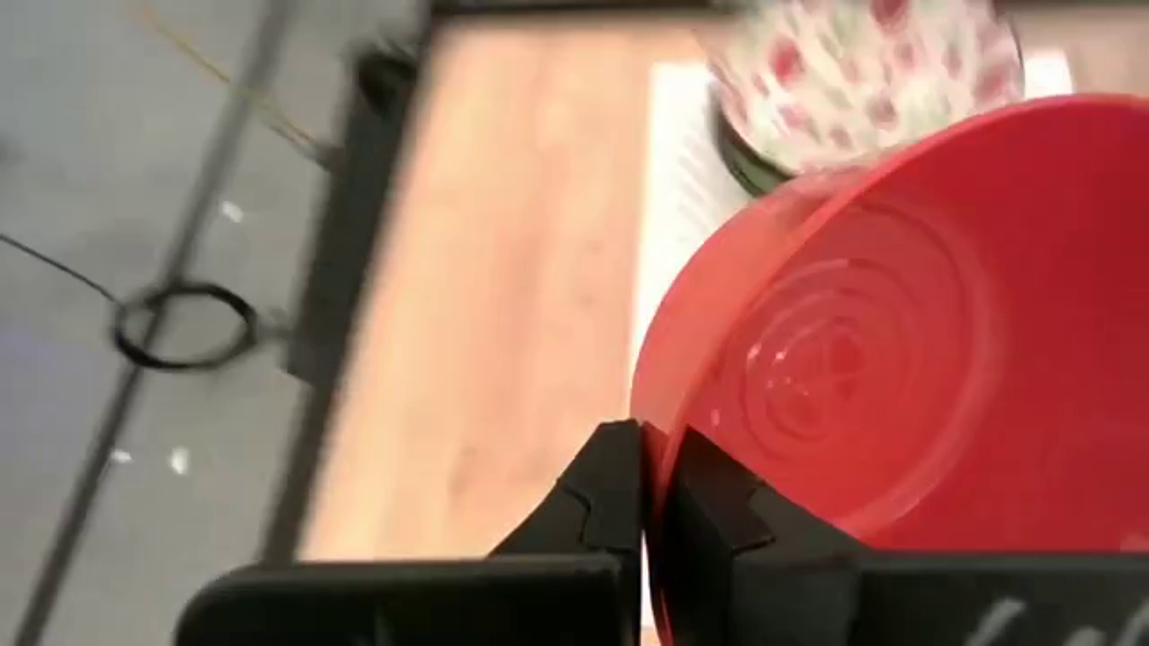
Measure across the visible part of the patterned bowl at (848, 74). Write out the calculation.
True size: about 13.3 cm
Opposite edges: (715, 88), (1022, 88)
Size in the image = 1022 - 715 = 307 px
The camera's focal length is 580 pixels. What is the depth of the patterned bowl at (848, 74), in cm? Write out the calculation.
Depth = focal length * true size / size in the image = 580 * 13.3 / 307 = 25.1 cm
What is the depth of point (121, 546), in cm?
144.7
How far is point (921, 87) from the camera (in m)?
0.267
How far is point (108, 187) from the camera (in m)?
1.866
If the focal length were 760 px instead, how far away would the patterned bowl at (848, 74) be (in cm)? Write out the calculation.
Depth = focal length * true size / size in the image = 760 * 13.3 / 307 = 32.9 cm
